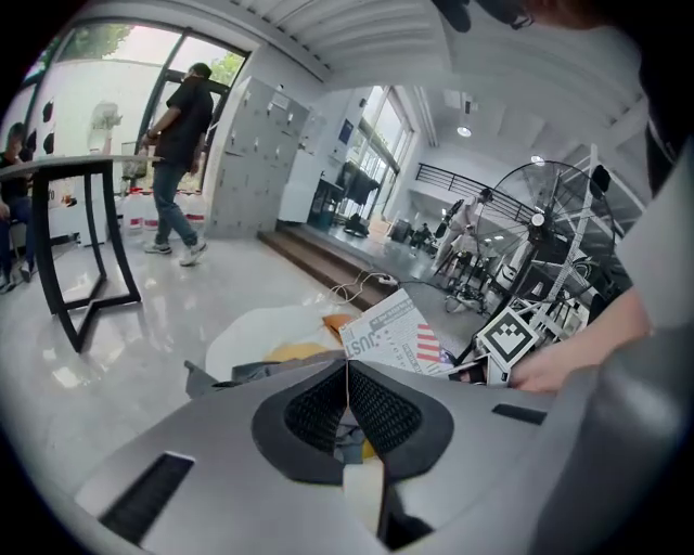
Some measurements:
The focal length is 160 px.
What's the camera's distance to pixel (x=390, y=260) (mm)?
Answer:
About 2166 mm.
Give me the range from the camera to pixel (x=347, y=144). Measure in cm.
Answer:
About 290.8 cm.
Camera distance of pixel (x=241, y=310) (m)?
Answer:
About 0.918 m.
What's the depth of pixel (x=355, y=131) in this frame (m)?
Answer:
About 2.837 m.
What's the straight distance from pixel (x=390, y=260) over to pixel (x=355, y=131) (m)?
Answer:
About 3.053 m.
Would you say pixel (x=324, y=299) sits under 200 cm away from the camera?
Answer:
Yes.
